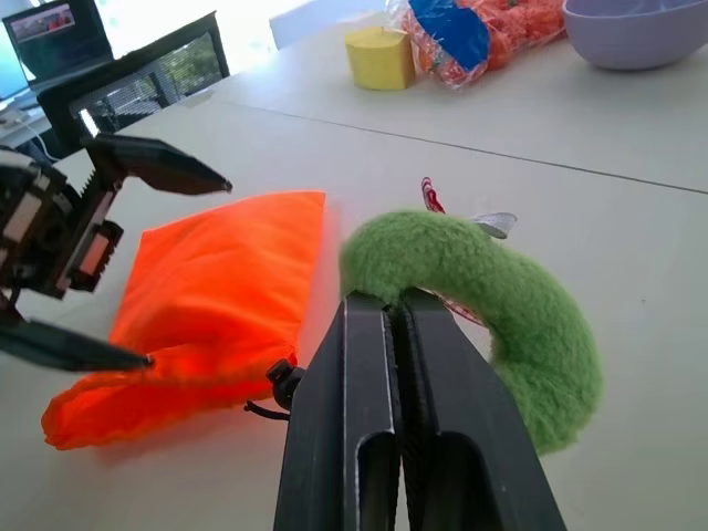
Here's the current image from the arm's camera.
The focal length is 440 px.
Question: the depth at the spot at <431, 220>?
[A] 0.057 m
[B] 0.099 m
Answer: [B] 0.099 m

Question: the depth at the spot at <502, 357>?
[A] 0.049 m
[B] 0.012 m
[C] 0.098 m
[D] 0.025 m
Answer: [C] 0.098 m

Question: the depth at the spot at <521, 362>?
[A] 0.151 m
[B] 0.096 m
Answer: [B] 0.096 m

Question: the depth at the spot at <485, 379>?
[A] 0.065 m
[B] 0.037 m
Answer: [A] 0.065 m

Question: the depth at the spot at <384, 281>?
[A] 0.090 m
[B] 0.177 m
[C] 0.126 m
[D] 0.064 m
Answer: [A] 0.090 m

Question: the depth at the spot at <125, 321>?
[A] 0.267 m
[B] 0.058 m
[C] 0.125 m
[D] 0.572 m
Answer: [A] 0.267 m

